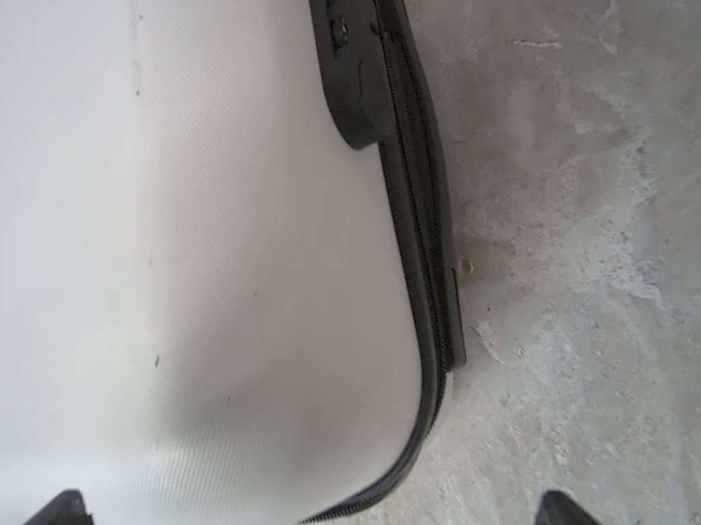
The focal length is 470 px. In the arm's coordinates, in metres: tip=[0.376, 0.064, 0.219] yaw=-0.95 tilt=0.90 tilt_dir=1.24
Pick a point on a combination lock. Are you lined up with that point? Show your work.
Combination lock: at (339, 19)
Spot straight below the gripper: (515, 418)
Gap right in the picture: about -0.008 m
Gap up in the picture: about 0.133 m
Picture right, in the arm's axes = (cos(yaw), sin(yaw)) = (cos(-0.95), sin(-0.95)) = (0.582, -0.813)
Picture up, in the arm's axes = (-sin(yaw), cos(yaw)) = (0.813, 0.582)
Move = gap right * picture right + gap up * picture up = -0.008 * (0.582, -0.813) + 0.133 * (0.813, 0.582) = (0.103, 0.084) m
Target = tip + move = (0.376, 0.064) + (0.103, 0.084) = (0.479, 0.148) m
Distance to move = sqrt(0.103^2 + 0.084^2) = 0.133 m
Lined up (within 0.02 m)? 0.133 >= 0.02, so no
